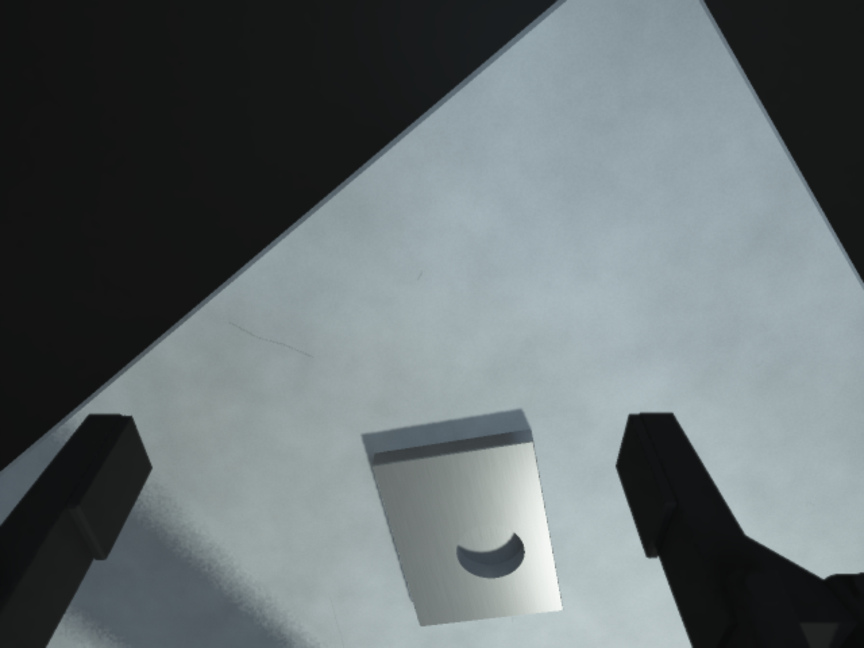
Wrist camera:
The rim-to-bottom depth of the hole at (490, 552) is 1 cm.
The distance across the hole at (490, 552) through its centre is 3 cm.
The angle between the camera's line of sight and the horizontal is 68 deg.
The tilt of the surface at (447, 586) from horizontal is 0 deg.
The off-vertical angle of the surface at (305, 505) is 90 deg.
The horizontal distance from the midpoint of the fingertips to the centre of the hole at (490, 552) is 15 cm.
